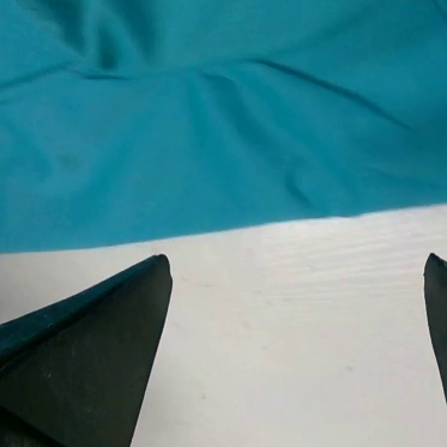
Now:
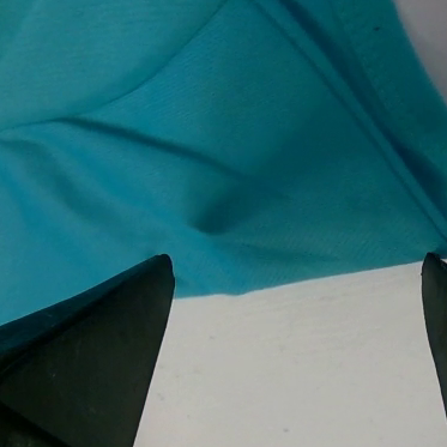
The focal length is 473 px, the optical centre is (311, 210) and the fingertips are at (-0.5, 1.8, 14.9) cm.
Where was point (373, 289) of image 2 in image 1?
out of view
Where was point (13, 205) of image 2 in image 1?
[190, 128]
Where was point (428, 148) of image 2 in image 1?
out of view
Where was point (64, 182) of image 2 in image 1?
[240, 112]
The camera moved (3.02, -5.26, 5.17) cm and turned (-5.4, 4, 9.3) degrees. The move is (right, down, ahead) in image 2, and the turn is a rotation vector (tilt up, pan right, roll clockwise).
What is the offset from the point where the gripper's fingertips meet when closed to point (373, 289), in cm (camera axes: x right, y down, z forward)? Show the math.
Same point in image 1: out of view, so can't triangulate
Estimated depth ≈ 18.0 cm
Right of the camera = (x - centre x) * depth / focal length = (373 - 311) * 18.0 / 473 = 2.4 cm
Down from the camera = (y - centre y) * depth / focal length = (289 - 210) * 18.0 / 473 = 3.0 cm
From the fingertips = (right, down, depth) - fingertips = (2.4, 3.0, 18.0) - (-0.5, 1.8, 14.9) = (2.9, 1.2, 3.1) cm
Would closing now pinch that exact spot? no
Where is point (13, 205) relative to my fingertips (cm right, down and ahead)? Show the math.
Same point in image 1: (190, 128)
Lens distortion: small
With the camera's turn undone = (190, 128) rotated by (5.4, -4, -9.3) degrees = (136, 103)
Shift in x = 136 - 13 = 123 px
Pixels from centre = 136 - 311 = -175 px
Depth = (focal length * move right - pixels from centre * move ahead) / shift = (473 * 3.02 - (-175) * 5.17) / 123 = (1428.46 - (-904.75)) / 123 = 2333.21 / 123 = 19.0 cm
Right of the camera = (x - centre x) * depth / focal length = (13 - 311) * 19.0 / 473 = -12.0 cm
Down from the camera = (y - centre y) * depth / focal length = (205 - 210) * 19.0 / 473 = -0.2 cm
From the fingertips = (right, down, depth) - fingertips = (-12.0, -0.2, 19.0) - (-0.5, 1.8, 14.9) = (-11.5, -2.0, 4.1) cm
Would closing now pinch that exact spot? no
